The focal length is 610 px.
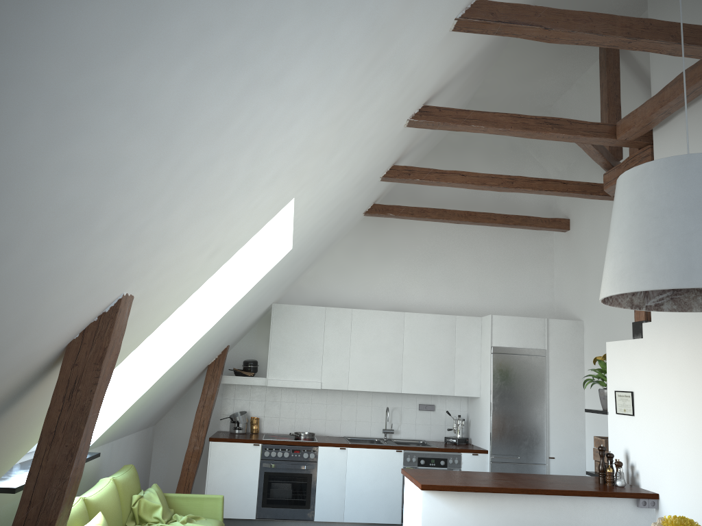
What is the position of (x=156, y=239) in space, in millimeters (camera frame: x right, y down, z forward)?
(-698, -85, 2183)

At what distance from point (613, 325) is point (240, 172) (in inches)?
198

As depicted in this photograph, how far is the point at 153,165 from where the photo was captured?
1700mm

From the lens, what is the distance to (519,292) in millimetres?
7585

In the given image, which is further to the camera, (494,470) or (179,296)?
(494,470)

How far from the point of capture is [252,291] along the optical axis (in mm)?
4953

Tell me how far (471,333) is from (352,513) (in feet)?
7.70

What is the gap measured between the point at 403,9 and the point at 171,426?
5.76m

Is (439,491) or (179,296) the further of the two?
(439,491)

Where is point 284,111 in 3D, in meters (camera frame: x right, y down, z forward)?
(-0.24, -0.55, 2.22)

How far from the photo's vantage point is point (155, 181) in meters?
1.79

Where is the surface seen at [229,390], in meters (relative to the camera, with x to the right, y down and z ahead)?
(-1.40, 1.47, 7.01)

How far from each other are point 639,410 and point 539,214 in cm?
372

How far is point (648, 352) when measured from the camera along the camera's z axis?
445 centimetres

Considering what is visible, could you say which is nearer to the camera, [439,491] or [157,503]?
[439,491]

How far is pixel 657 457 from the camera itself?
4.27m

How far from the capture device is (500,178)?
593 centimetres

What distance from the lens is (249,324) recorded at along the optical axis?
6620 mm

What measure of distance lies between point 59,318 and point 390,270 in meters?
5.64

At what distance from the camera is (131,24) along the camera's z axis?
1.16 meters

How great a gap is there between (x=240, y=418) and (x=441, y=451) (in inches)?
87.4

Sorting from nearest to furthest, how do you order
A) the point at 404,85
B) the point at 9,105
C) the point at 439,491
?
the point at 9,105
the point at 404,85
the point at 439,491

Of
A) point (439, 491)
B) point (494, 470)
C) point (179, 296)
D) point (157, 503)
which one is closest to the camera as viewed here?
point (179, 296)
